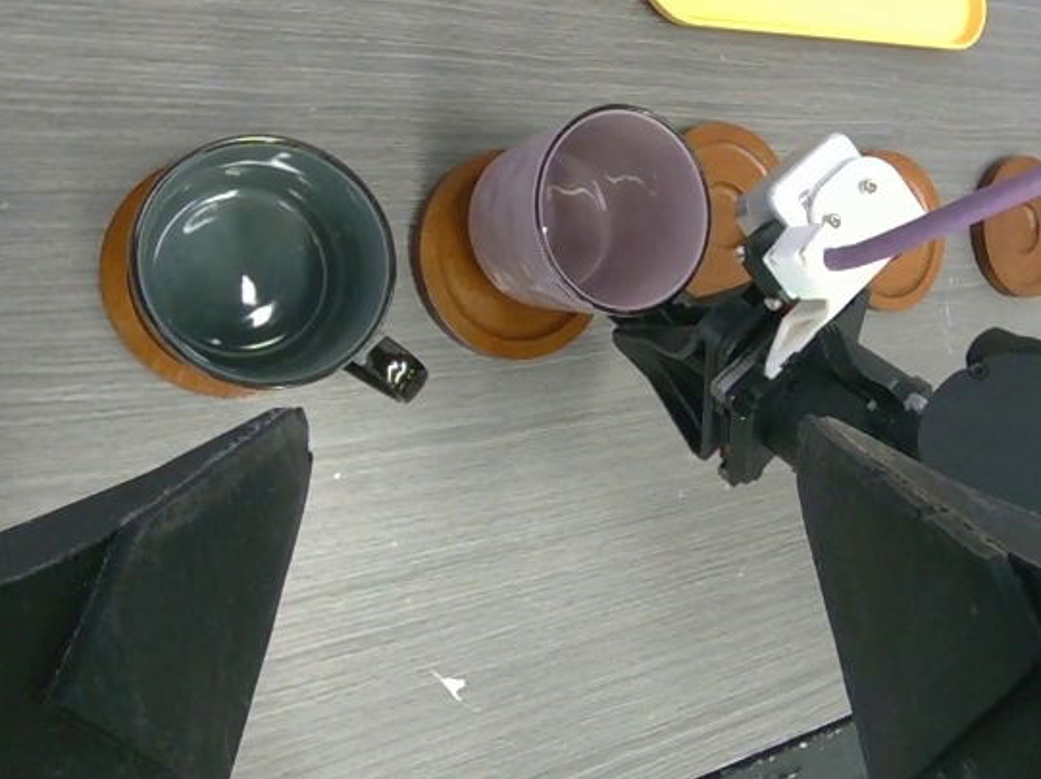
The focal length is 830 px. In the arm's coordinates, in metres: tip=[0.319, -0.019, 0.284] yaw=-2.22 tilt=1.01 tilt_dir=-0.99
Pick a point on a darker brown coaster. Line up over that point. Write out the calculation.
Darker brown coaster: at (505, 327)
Going straight down, the gripper lands at: (283, 390)
Error right in the picture ≈ 0.108 m
Error up in the picture ≈ 0.032 m
Picture right, in the arm's axes = (cos(yaw), sin(yaw)) = (cos(-2.22), sin(-2.22)) = (-0.605, -0.797)
Picture up, in the arm's axes = (-sin(yaw), cos(yaw)) = (0.797, -0.605)
Move = error right * picture right + error up * picture up = 0.108 * (-0.605, -0.797) + 0.032 * (0.797, -0.605) = (-0.040, -0.105) m
Goal = tip + move = (0.319, -0.019) + (-0.040, -0.105) = (0.279, -0.124) m
Length of the move = sqrt((-0.040)^2 + (-0.105)^2) = 0.112 m
Lined up already (within 0.02 m)? 0.112 >= 0.02, so no
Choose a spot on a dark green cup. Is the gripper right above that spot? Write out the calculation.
Dark green cup: at (266, 262)
Going straight down, the gripper lands at: (283, 390)
Error right in the picture ≈ -0.011 m
Error up in the picture ≈ 0.058 m
Picture right, in the arm's axes = (cos(yaw), sin(yaw)) = (cos(-2.22), sin(-2.22)) = (-0.605, -0.797)
Picture up, in the arm's axes = (-sin(yaw), cos(yaw)) = (0.797, -0.605)
Move = error right * picture right + error up * picture up = -0.011 * (-0.605, -0.797) + 0.058 * (0.797, -0.605) = (0.053, -0.026) m
Goal = tip + move = (0.319, -0.019) + (0.053, -0.026) = (0.372, -0.045) m
Length of the move = sqrt(0.053^2 + (-0.026)^2) = 0.059 m
Lined up (within 0.02 m)? 0.059 >= 0.02, so no
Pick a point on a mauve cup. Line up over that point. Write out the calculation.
Mauve cup: at (589, 224)
Going straight down, the gripper lands at: (283, 390)
Error right in the picture ≈ 0.148 m
Error up in the picture ≈ 0.086 m
Picture right, in the arm's axes = (cos(yaw), sin(yaw)) = (cos(-2.22), sin(-2.22)) = (-0.605, -0.797)
Picture up, in the arm's axes = (-sin(yaw), cos(yaw)) = (0.797, -0.605)
Move = error right * picture right + error up * picture up = 0.148 * (-0.605, -0.797) + 0.086 * (0.797, -0.605) = (-0.021, -0.170) m
Goal = tip + move = (0.319, -0.019) + (-0.021, -0.170) = (0.298, -0.189) m
Length of the move = sqrt((-0.021)^2 + (-0.170)^2) = 0.171 m
Lined up already (within 0.02 m)? 0.171 >= 0.02, so no
